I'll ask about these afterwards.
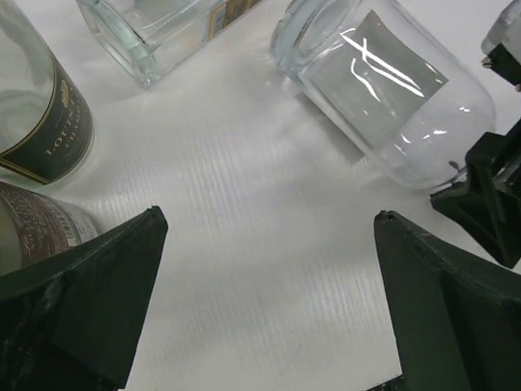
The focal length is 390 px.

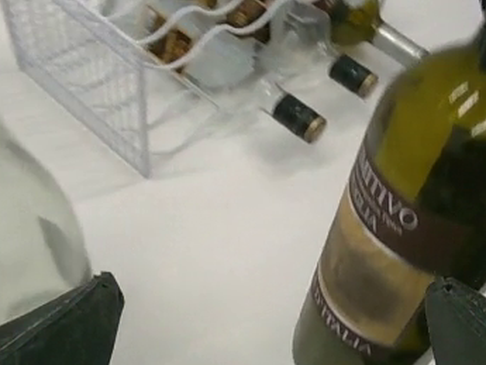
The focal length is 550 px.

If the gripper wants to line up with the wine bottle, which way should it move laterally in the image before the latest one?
left
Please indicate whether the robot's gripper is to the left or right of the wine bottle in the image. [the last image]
left
